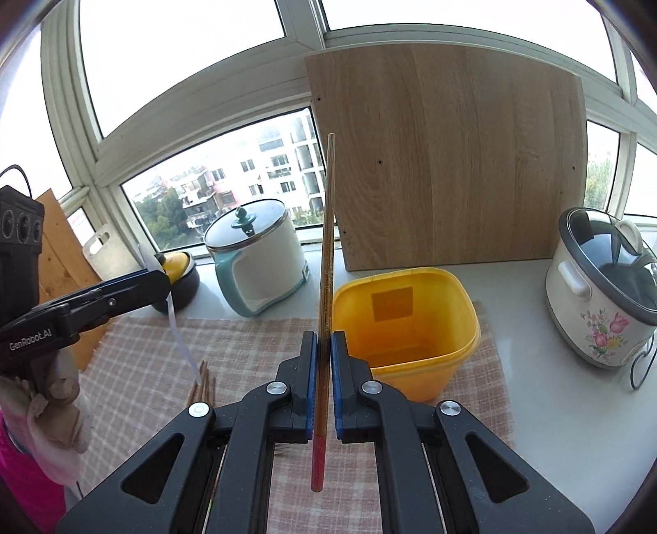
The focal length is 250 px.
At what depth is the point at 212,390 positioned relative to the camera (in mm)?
351

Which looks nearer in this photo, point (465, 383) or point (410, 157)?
point (465, 383)

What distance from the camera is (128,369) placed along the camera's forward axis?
408mm

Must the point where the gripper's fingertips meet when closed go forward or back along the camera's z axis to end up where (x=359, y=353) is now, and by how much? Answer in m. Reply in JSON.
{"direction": "forward", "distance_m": 0.201}

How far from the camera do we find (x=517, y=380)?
251mm

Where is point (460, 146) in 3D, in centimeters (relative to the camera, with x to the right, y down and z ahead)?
(22.3, -20.8, 33.2)

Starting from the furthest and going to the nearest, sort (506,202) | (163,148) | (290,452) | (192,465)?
(163,148) → (506,202) → (290,452) → (192,465)

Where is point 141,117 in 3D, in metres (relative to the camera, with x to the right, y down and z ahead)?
(-0.426, -0.365, 0.388)

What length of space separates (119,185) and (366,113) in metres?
0.74

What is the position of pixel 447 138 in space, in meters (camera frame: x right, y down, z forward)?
(0.199, -0.218, 0.331)

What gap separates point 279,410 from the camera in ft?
0.23

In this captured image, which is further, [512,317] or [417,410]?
[512,317]

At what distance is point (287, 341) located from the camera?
40.3 centimetres

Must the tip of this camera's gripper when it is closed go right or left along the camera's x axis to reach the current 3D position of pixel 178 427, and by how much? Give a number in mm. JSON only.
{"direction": "left", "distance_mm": 43}

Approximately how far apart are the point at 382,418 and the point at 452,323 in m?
0.23

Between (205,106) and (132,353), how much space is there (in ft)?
1.85

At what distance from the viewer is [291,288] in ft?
1.56

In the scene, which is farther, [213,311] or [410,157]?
[213,311]

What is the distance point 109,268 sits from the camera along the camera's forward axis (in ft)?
1.84

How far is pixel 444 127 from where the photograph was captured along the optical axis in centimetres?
32.2

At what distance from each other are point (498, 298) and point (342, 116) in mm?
404

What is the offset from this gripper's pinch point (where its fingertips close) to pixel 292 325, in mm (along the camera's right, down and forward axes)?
(-56, 52, 297)

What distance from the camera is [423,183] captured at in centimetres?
38.2

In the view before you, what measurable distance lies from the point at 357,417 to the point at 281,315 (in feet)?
1.30

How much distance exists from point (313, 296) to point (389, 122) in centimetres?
33.7

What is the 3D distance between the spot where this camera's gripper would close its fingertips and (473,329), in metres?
0.15

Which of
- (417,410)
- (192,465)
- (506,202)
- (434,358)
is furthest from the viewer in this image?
(506,202)
